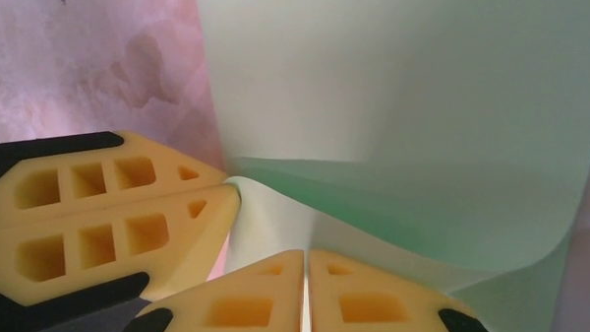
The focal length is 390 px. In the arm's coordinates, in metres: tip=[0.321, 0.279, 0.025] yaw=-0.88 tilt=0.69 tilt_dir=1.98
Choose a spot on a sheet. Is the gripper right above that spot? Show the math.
Sheet: pixel (403, 58)
Where the gripper would land: (328, 250)
Gap right in the picture ≈ 0.015 m
Gap up in the picture ≈ 0.050 m
Picture right, in the arm's axes = (cos(yaw), sin(yaw)) = (cos(-0.88), sin(-0.88)) = (0.637, -0.771)
Picture up, in the arm's axes = (-sin(yaw), cos(yaw)) = (0.771, 0.637)
Move = gap right · picture right + gap up · picture up = 0.015 · (0.637, -0.771) + 0.050 · (0.771, 0.637) = (0.048, 0.020) m
Goal = tip + move = (0.321, 0.279) + (0.048, 0.020) = (0.369, 0.299) m
Length of the move = √(0.048² + 0.020²) = 0.052 m
Lined up (within 0.02 m)? 0.052 ≥ 0.02, so no
